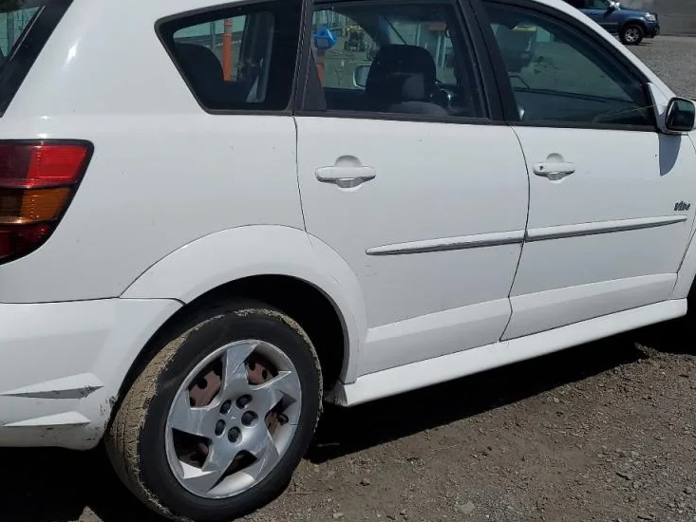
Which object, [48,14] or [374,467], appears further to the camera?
[374,467]

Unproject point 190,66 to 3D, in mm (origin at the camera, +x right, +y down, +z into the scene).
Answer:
(-493, -607, 2953)

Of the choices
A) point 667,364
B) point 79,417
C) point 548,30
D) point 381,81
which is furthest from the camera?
point 667,364

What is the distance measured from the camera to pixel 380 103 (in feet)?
11.2

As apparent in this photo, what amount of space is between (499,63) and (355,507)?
179cm

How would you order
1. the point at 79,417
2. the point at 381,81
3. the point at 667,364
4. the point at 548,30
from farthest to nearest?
the point at 667,364
the point at 548,30
the point at 381,81
the point at 79,417

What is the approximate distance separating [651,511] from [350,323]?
1.28 metres

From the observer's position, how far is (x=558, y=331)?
4.14m

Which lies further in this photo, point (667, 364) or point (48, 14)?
point (667, 364)

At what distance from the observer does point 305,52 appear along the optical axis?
3222 millimetres

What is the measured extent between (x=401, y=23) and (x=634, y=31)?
30.9 meters

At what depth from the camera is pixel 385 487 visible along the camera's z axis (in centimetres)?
356

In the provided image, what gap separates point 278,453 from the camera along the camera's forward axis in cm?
328

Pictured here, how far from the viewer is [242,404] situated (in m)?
3.16

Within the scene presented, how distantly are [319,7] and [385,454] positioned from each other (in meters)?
1.75

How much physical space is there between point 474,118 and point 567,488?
1435 mm

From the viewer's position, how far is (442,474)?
145 inches

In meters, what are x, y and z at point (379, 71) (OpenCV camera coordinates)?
(0.12, -0.70, 3.52)

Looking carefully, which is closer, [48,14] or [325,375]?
[48,14]

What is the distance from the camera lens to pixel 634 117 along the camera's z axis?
4281 millimetres

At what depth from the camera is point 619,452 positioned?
156 inches

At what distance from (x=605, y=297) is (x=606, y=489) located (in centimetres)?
96

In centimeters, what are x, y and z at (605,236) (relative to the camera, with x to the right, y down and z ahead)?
(110, -11, 413)
